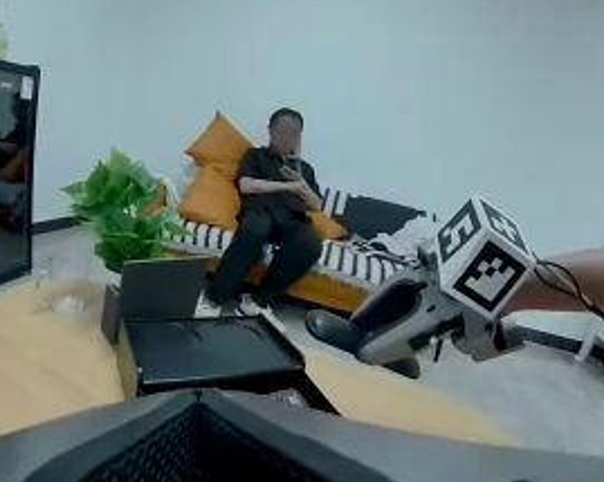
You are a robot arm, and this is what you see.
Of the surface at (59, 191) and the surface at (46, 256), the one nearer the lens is the surface at (46, 256).
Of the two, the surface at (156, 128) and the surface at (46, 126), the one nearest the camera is the surface at (46, 126).
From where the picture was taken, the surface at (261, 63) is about 2.11 metres away.
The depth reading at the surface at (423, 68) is 2.04 metres.
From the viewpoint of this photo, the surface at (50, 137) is 1.78 metres away.
